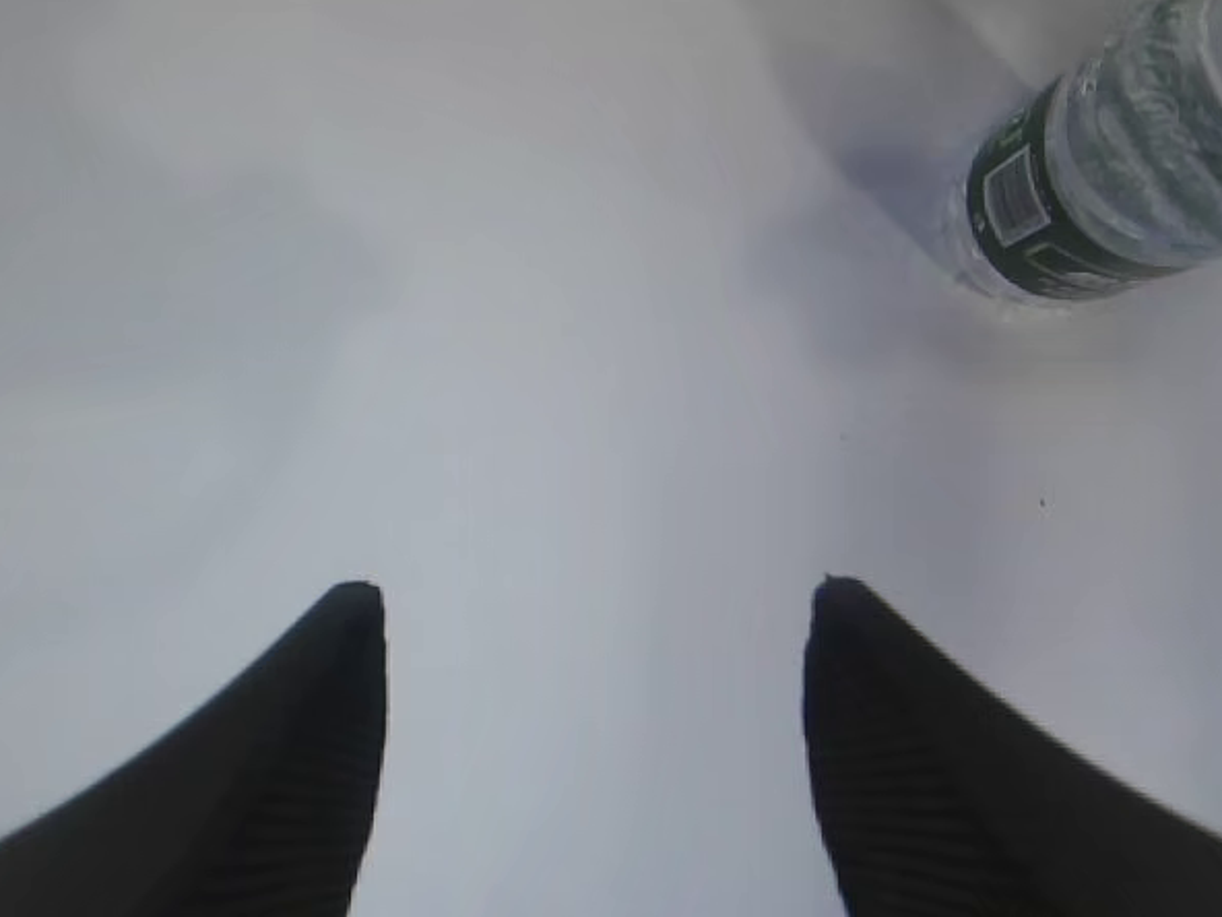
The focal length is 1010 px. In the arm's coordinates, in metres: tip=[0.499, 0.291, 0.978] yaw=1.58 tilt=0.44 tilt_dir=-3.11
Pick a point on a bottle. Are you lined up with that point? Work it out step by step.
Bottle: pixel (1101, 193)
Going straight down, the gripper lands at: (593, 535)
Gap right in the picture ≈ 0.115 m
Gap up in the picture ≈ 0.085 m
Picture right, in the arm's axes = (cos(yaw), sin(yaw)) = (cos(1.58), sin(1.58)) = (-0.009, 1.000)
Picture up, in the arm's axes = (-sin(yaw), cos(yaw)) = (-1.000, -0.009)
Move = gap right * picture right + gap up * picture up = 0.115 * (-0.009, 1.000) + 0.085 * (-1.000, -0.009) = (-0.086, 0.114) m
Target = tip + move = (0.499, 0.291) + (-0.086, 0.114) = (0.413, 0.405) m
Length of the move = sqrt((-0.086)^2 + 0.114^2) = 0.143 m
Lined up (within 0.02 m)? 0.143 >= 0.02, so no
